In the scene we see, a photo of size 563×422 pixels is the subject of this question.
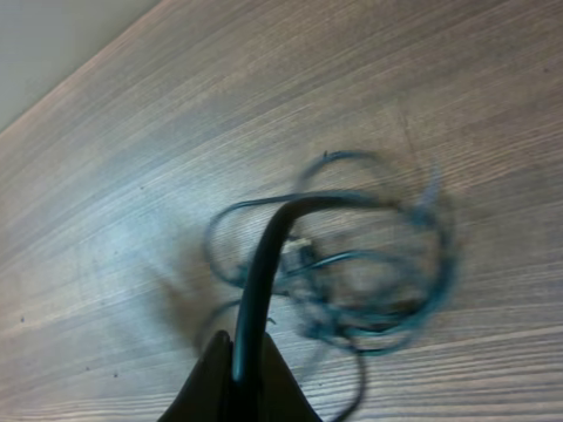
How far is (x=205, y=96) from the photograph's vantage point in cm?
46.6

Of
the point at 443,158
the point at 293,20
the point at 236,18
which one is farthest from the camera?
the point at 236,18

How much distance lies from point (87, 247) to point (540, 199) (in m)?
0.540

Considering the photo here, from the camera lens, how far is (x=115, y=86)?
542 millimetres

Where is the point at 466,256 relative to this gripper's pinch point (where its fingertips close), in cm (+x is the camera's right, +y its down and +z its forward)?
(16.2, 0.3, 23.8)

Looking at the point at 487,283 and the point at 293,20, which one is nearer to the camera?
the point at 487,283

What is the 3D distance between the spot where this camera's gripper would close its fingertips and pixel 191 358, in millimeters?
385

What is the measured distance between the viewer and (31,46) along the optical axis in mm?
522

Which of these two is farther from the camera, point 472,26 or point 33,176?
point 33,176

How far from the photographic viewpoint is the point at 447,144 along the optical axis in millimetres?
347

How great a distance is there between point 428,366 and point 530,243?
0.129 meters

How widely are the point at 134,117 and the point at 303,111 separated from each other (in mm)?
256

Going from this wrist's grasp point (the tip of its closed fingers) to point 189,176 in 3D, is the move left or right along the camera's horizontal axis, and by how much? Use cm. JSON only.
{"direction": "left", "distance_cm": 10.6}

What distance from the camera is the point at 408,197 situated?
0.356 metres

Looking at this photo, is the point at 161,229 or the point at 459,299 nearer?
the point at 459,299

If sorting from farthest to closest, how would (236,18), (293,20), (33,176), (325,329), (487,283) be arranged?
(33,176)
(236,18)
(293,20)
(325,329)
(487,283)

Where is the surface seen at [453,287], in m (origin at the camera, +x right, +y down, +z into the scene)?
(0.143, 0.065, 0.334)

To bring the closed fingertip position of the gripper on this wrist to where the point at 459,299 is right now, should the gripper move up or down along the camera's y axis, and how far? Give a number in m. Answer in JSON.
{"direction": "down", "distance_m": 0.039}

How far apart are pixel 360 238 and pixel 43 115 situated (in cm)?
57.6

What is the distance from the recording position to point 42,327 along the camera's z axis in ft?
1.854

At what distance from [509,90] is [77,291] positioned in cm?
57.5

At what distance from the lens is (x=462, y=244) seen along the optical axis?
0.334 metres

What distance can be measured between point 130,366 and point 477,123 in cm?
47.8

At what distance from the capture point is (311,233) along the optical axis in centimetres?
39.2

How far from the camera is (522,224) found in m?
0.318

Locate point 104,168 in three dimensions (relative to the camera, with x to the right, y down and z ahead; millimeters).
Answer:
(-260, -63, 535)

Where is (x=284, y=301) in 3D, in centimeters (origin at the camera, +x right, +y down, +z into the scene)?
(0.2, 9.4, 39.6)
